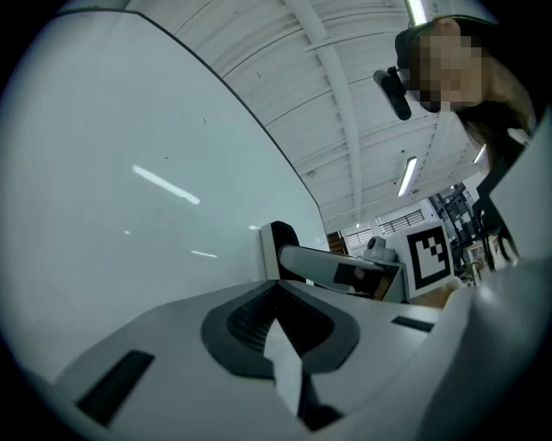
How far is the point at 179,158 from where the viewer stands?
4.44 inches

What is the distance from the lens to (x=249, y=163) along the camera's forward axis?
238 millimetres

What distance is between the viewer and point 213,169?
0.153 meters

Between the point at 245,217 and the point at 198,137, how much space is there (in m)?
0.129

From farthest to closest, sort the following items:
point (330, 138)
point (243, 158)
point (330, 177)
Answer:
point (330, 177) → point (330, 138) → point (243, 158)

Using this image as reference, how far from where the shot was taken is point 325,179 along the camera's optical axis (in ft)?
7.115

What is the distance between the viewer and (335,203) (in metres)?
2.791

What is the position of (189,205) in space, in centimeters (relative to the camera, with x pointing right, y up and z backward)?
(-8.5, 1.4, -11.3)

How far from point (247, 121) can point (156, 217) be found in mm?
334

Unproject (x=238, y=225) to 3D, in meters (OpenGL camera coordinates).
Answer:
(-0.049, -0.007, -0.165)

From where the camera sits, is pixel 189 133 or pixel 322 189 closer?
pixel 189 133

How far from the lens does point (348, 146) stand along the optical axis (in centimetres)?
156.9

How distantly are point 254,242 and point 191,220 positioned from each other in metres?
0.092

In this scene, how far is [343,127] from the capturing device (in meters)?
1.348

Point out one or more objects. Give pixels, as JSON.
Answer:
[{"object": "eraser", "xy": [282, 241]}]

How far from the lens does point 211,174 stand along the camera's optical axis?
0.487ft

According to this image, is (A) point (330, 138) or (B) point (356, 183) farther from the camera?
(B) point (356, 183)

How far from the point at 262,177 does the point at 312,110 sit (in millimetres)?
1540
